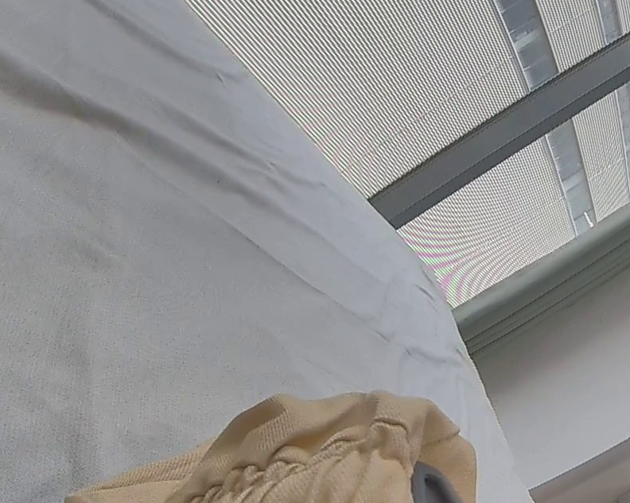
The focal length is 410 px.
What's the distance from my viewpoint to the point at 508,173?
Roughly 4.9 ft from the viewpoint.
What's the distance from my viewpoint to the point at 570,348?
Roughly 6.0 ft from the viewpoint.
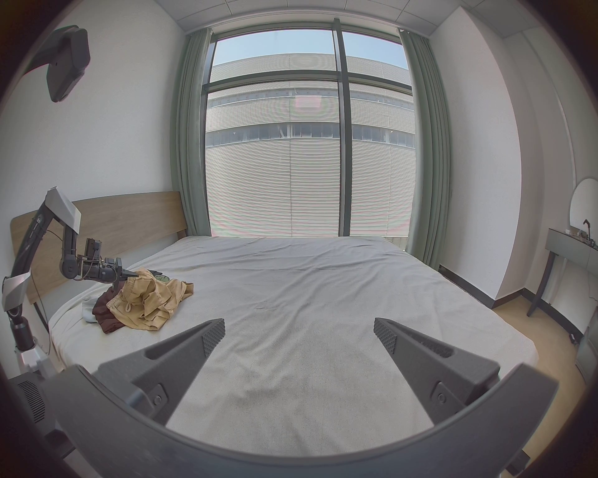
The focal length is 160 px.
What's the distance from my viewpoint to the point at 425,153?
Roughly 3.8 ft from the viewpoint.
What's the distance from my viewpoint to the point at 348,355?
Roughly 1.1 ft from the viewpoint.
